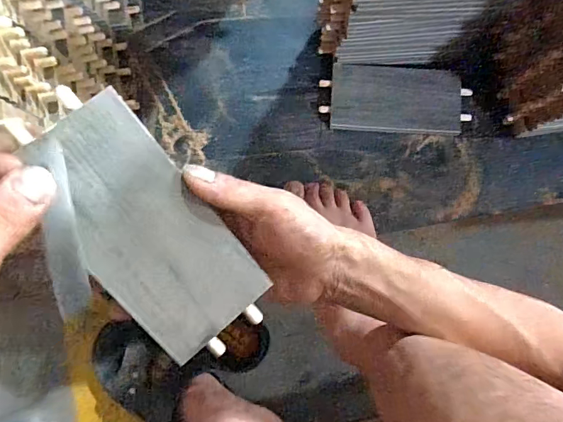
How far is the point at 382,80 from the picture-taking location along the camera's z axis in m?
0.510

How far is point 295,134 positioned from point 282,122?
0.021 m

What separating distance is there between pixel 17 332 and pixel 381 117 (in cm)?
56.3

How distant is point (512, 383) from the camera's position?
194 mm

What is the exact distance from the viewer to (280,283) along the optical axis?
293 millimetres

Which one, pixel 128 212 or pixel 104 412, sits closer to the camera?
pixel 128 212

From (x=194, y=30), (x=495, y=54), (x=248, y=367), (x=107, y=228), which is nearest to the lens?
(x=107, y=228)

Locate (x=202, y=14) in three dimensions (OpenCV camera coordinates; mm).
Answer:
(-97, -244, 530)

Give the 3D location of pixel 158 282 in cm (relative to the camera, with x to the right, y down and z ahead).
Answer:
(-7.3, 4.2, 25.6)

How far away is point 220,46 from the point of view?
1.728ft

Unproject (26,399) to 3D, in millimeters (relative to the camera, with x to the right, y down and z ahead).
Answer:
(-360, 267, 609)

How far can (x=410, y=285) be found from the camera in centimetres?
29.7

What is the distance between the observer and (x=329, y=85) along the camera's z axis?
0.508 m

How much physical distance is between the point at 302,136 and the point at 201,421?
0.369m

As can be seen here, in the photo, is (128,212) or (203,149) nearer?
(128,212)

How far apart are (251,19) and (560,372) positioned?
47.8 centimetres

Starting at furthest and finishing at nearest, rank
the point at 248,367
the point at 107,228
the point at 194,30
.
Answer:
1. the point at 248,367
2. the point at 194,30
3. the point at 107,228

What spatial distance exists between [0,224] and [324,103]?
0.386 metres

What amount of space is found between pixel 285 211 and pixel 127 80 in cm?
35.0

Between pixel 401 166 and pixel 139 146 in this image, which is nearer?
pixel 139 146

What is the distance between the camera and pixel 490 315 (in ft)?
0.963

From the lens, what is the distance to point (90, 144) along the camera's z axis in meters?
0.238

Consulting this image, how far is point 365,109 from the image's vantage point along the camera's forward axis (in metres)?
0.510
